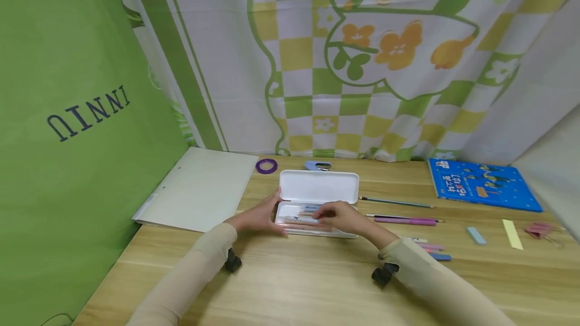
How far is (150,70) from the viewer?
0.548 m

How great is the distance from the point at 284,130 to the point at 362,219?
1.169ft

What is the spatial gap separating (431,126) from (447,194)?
8.23 inches

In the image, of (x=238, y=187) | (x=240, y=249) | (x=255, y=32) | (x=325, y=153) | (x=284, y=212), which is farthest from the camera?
(x=325, y=153)

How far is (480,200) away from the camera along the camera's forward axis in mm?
557

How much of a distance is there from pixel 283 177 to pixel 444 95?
0.432 m

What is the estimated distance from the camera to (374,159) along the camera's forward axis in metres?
0.703

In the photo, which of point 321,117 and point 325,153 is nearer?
point 321,117

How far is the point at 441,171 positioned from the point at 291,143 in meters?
0.449

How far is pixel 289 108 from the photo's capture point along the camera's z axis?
1.920 feet

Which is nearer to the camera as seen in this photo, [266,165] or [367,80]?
[367,80]

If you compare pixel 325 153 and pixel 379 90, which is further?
pixel 325 153

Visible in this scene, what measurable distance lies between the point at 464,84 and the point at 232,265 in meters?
0.663

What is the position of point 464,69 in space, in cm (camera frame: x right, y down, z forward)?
(36.8, -21.5, 45.3)

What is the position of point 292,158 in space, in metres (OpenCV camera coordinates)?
(0.020, -0.016, 0.749)

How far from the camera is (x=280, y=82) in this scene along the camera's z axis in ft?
1.746

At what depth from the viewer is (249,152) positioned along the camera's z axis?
75.1cm

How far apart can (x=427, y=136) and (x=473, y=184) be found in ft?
0.596

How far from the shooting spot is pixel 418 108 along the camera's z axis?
1.721ft

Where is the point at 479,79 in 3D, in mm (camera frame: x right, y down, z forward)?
(427, -204, 484)

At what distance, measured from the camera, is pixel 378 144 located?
0.652 metres

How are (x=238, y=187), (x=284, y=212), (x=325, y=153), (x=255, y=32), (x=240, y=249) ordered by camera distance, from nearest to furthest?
1. (x=255, y=32)
2. (x=240, y=249)
3. (x=284, y=212)
4. (x=238, y=187)
5. (x=325, y=153)

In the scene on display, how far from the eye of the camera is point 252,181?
0.666m
